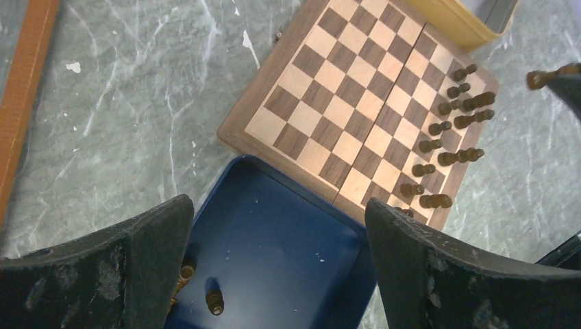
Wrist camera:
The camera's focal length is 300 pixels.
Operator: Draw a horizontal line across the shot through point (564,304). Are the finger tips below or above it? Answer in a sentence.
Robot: In the shot, the finger tips are above point (564,304).
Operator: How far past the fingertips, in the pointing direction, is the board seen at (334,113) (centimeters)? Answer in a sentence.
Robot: Depth-wise, along the approach, the board seen at (334,113) lies in front of the fingers by 17.9 cm.
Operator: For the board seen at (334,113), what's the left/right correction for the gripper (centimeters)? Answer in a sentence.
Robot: Laterally, the board seen at (334,113) lies away from the gripper tips by 5.5 cm right.
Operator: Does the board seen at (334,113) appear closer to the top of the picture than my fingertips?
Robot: Yes.
